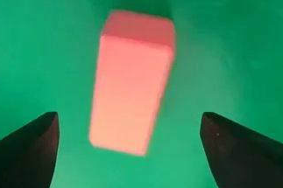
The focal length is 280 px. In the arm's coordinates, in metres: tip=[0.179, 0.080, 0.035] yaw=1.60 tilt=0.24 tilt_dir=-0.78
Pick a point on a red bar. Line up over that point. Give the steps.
Red bar: at (131, 82)
Spot straight below the gripper: (140, 95)
Error right in the picture: about -0.004 m
Error up in the picture: about 0.006 m
Picture right, in the arm's axes = (cos(yaw), sin(yaw)) = (cos(1.60), sin(1.60)) = (-0.029, 1.000)
Picture up, in the arm's axes = (-sin(yaw), cos(yaw)) = (-1.000, -0.029)
Move = error right * picture right + error up * picture up = -0.004 * (-0.029, 1.000) + 0.006 * (-1.000, -0.029) = (-0.006, -0.004) m
Target = tip + move = (0.179, 0.080) + (-0.006, -0.004) = (0.173, 0.076) m
Length of the move = sqrt((-0.006)^2 + (-0.004)^2) = 0.007 m
Lined up to begin with (within 0.02 m)? 0.007 < 0.02, so yes
